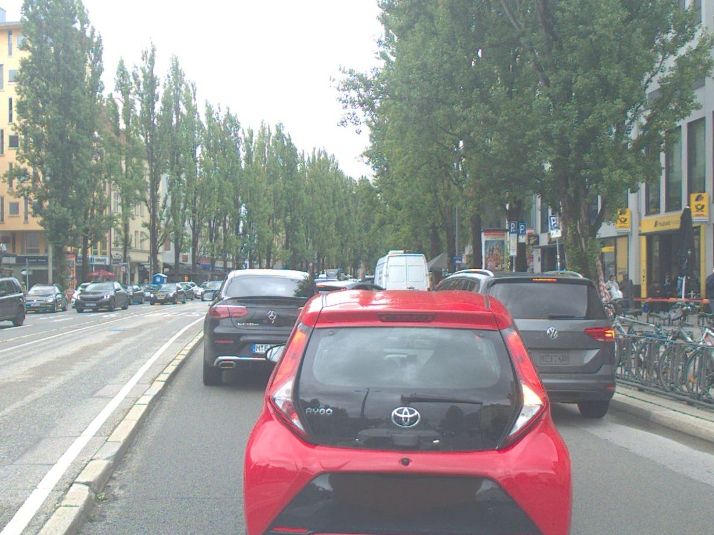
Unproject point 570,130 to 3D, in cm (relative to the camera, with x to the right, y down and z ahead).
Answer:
(619, -380, 2787)

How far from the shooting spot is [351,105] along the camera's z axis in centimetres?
3212

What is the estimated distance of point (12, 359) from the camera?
16.2 meters

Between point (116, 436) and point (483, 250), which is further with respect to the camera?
point (483, 250)

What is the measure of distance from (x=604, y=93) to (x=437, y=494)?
962 inches

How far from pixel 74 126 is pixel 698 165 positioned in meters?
54.1

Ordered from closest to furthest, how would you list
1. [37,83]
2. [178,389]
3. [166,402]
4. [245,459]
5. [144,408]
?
[245,459] → [144,408] → [166,402] → [178,389] → [37,83]

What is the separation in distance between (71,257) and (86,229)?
3.63 meters

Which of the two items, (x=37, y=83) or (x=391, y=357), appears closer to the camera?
(x=391, y=357)

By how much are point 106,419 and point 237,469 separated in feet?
7.17

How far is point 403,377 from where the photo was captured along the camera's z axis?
5346 mm

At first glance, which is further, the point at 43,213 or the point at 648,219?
the point at 43,213

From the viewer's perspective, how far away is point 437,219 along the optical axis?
53.7 meters

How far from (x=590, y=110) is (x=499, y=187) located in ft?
16.6

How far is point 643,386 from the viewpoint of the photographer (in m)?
12.8

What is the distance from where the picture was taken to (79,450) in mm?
7552

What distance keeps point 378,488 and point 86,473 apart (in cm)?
310

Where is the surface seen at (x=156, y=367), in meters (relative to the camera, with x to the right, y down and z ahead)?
(-3.13, 1.49, 14.43)

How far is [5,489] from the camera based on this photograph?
6.15 metres

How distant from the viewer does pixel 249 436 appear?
9.01 m

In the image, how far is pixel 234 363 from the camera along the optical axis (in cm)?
1220

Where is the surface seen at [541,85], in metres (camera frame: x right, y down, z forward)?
(6.13, -5.79, 31.86)

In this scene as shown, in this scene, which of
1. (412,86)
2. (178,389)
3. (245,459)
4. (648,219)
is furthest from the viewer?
(648,219)
